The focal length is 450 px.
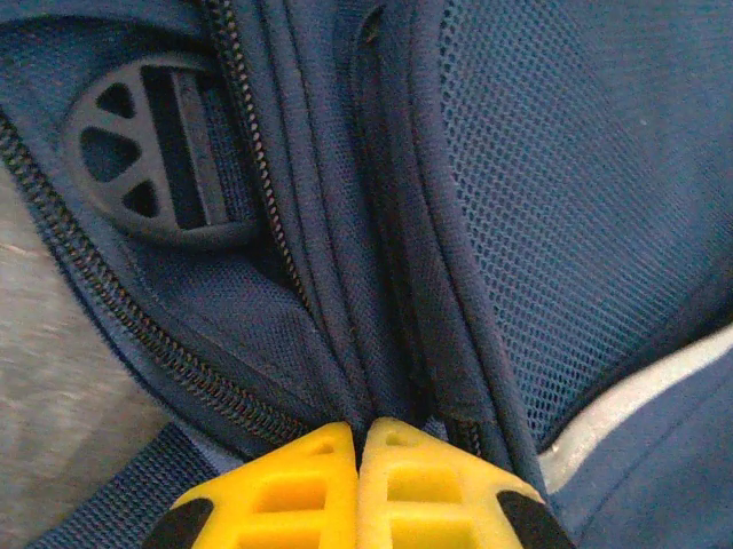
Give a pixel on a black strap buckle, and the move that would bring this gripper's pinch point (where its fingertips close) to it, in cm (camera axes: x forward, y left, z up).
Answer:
(160, 149), offset (0.0, 4.3, 6.1)

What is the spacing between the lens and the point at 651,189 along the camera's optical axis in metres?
0.13

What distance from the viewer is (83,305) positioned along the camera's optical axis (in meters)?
0.09

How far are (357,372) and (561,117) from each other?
0.245 feet

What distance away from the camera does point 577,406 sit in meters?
0.11

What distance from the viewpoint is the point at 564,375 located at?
0.352ft

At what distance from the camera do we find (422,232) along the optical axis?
3.28 inches

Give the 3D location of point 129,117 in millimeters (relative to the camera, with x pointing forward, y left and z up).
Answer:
(92, 47, 33)

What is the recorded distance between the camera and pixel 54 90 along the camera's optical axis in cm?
8.7

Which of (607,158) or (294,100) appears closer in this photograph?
(294,100)

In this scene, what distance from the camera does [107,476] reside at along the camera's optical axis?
0.10 meters

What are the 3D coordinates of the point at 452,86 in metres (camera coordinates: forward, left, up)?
(0.083, -0.017, 0.035)

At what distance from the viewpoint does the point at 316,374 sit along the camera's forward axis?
0.306 ft

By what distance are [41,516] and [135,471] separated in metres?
0.02

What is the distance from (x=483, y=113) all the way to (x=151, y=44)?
0.07 m

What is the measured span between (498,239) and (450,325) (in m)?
0.02

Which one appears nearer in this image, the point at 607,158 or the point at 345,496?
the point at 345,496
